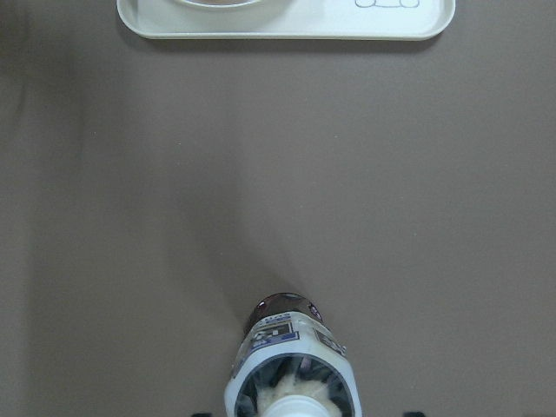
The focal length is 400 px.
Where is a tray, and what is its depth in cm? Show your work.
Pixel: (155, 19)
Endpoints: (122, 19), (451, 19)
Size in the image = 451 − 122 = 329 px
Real size ≈ 29.9 cm
Distance from the camera = focal length × real size / size in the image = 400 × 29.9 / 329 = 36.4 cm
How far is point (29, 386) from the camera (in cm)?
34.0
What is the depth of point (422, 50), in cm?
36.8
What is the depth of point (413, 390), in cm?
34.2
